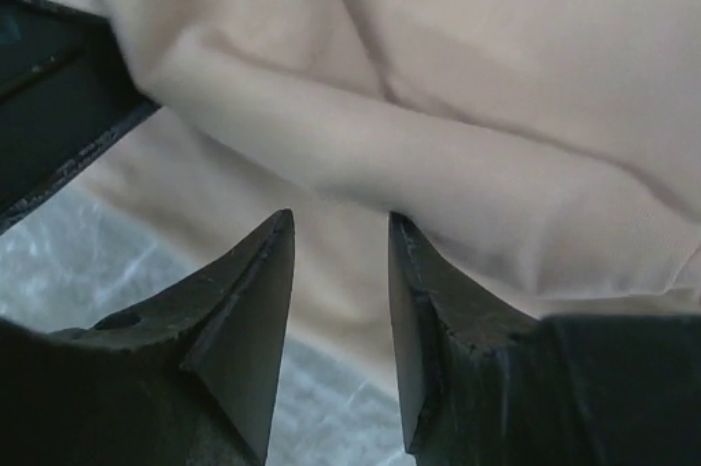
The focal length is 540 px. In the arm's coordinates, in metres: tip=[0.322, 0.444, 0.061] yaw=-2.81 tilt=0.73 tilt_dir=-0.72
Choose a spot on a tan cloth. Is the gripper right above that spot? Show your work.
Tan cloth: pixel (506, 37)
Spot straight below the gripper: (357, 211)
Gap right in the picture ≈ 0.035 m
Gap up in the picture ≈ 0.049 m
Picture right, in the arm's axes = (cos(yaw), sin(yaw)) = (cos(-2.81), sin(-2.81)) = (-0.946, -0.326)
Picture up, in the arm's axes = (-sin(yaw), cos(yaw)) = (0.326, -0.946)
Move = gap right * picture right + gap up * picture up = 0.035 * (-0.946, -0.326) + 0.049 * (0.326, -0.946) = (-0.017, -0.058) m
Target = tip + move = (0.322, 0.444) + (-0.017, -0.058) = (0.305, 0.386) m
Length of the move = sqrt((-0.017)^2 + (-0.058)^2) = 0.060 m
Lined up (within 0.02 m)? 0.060 >= 0.02, so no
